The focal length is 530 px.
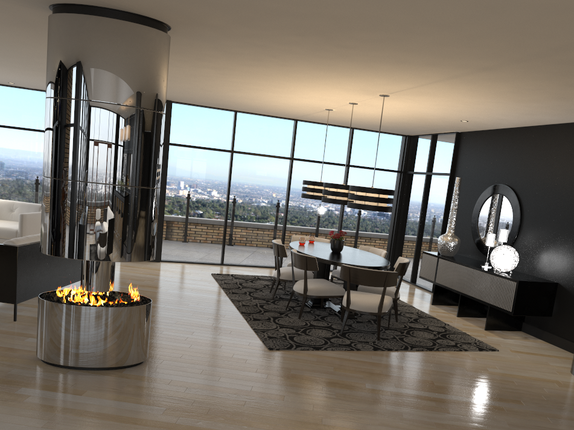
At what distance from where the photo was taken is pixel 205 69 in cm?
590

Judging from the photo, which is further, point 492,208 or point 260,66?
point 492,208

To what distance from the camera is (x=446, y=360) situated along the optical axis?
5.38 meters

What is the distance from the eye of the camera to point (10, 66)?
7275 mm

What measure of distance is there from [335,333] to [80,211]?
3133 millimetres

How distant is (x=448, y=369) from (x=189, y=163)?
5.87 m

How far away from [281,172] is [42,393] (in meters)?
6.65

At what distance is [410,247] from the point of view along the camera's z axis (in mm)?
10012

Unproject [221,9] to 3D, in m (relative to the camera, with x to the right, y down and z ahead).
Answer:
(-0.43, -1.36, 3.70)

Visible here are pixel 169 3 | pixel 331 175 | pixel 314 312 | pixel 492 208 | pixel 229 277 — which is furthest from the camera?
pixel 331 175

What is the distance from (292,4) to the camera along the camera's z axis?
3417 mm

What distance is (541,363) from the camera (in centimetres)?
562

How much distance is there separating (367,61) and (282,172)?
205 inches

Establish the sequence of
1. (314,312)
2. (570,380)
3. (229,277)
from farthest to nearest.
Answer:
(229,277)
(314,312)
(570,380)

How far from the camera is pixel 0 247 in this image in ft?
17.0

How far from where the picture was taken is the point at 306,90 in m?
6.51

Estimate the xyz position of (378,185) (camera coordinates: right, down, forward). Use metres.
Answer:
(1.77, -0.56, 10.33)

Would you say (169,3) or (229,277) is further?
(229,277)

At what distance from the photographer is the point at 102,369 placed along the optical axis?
4.21 meters

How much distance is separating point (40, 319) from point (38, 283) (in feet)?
4.91

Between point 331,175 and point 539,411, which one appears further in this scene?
point 331,175

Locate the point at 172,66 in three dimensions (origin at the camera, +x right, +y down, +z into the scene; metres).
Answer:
(-1.23, -1.60, 5.94)

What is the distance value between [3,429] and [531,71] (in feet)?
15.1
